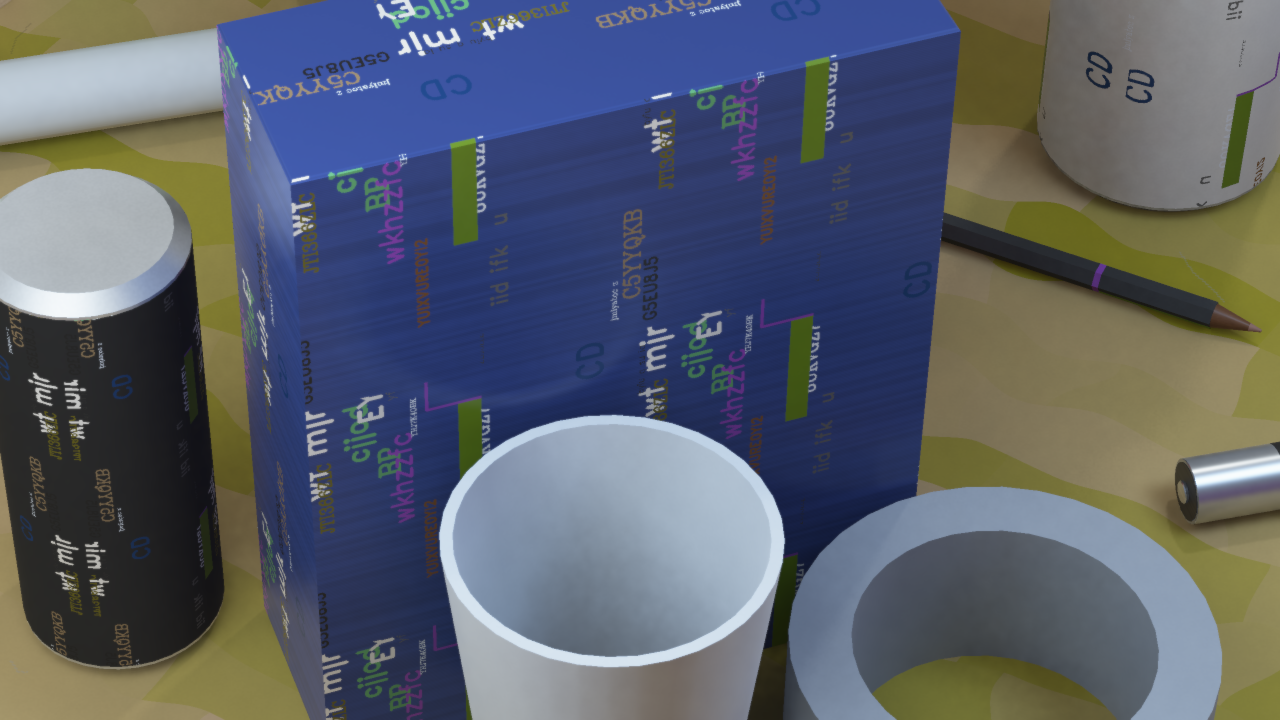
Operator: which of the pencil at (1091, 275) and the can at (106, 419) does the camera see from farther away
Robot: The pencil
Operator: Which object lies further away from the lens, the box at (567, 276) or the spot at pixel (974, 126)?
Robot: The spot at pixel (974, 126)
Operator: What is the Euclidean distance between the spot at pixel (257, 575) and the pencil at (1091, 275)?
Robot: 0.260 m
